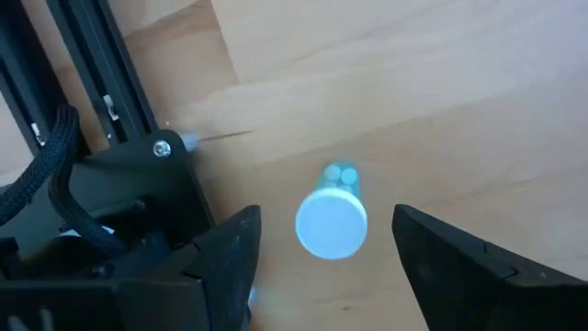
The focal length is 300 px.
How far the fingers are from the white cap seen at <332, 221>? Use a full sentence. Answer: The straight-line distance between the gripper tips and the white cap seen at <332, 221> is 3 mm.
